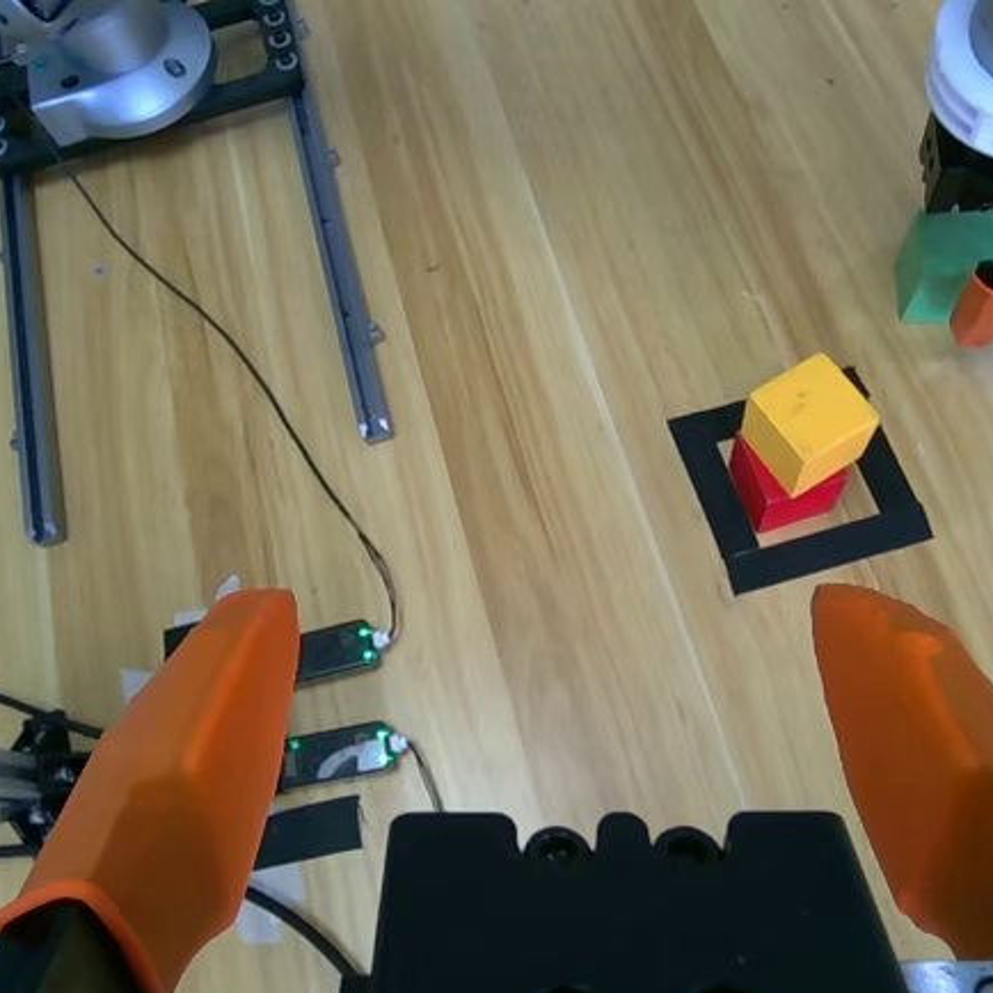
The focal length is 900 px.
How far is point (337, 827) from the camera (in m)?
0.421
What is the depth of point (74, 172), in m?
0.577
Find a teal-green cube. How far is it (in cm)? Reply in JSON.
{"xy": [946, 245], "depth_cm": 44.0}
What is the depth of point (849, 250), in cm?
49.6
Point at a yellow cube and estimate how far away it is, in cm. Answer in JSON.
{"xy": [808, 424], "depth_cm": 37.8}
